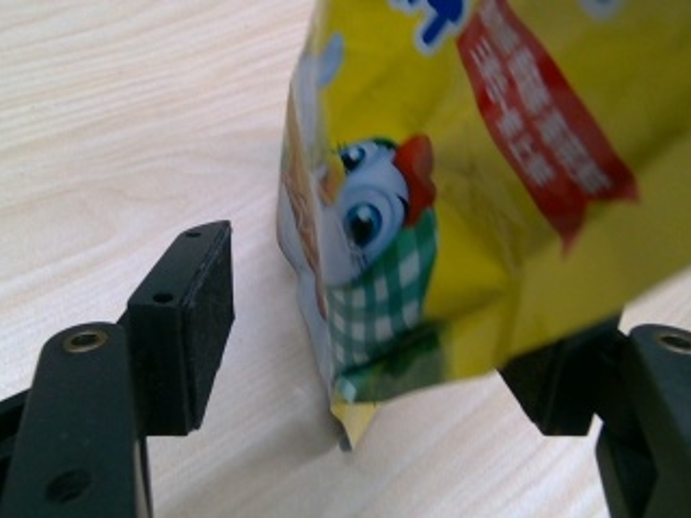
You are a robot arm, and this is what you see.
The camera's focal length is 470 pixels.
Pixel x=616, y=471 lies at roughly 7.2cm from the camera.
Pixel x=145, y=193 lies at roughly 18.1cm from the camera.
Pixel x=98, y=268 lies at roughly 16.0cm from the camera.
Pixel x=385, y=434 lies at roughly 15.1cm from the camera.
